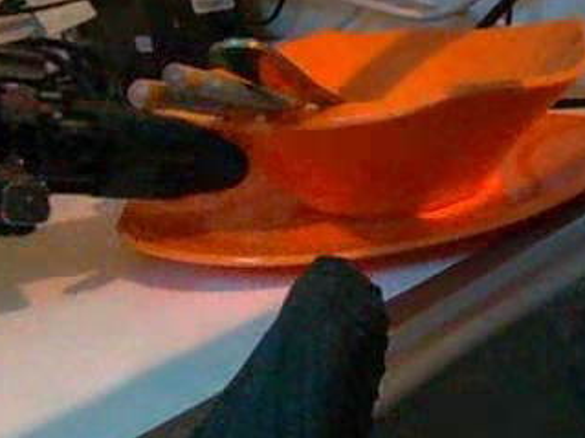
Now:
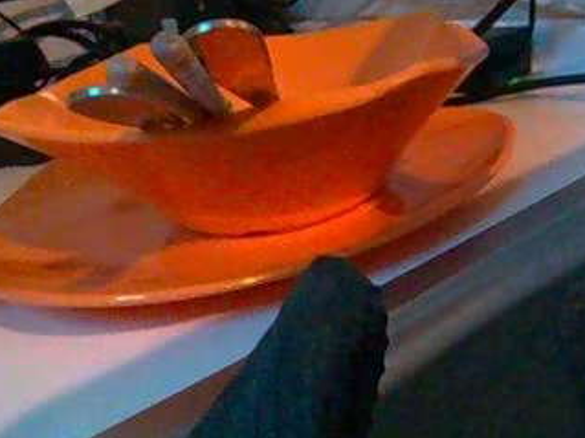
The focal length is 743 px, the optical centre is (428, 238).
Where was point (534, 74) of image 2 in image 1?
hidden
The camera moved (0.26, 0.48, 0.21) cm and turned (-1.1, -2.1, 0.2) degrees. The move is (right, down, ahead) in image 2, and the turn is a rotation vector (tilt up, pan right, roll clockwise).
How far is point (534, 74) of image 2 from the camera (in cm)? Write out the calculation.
Same point in image 1: hidden, so can't triangulate
Depth by eye: about 47.3 cm
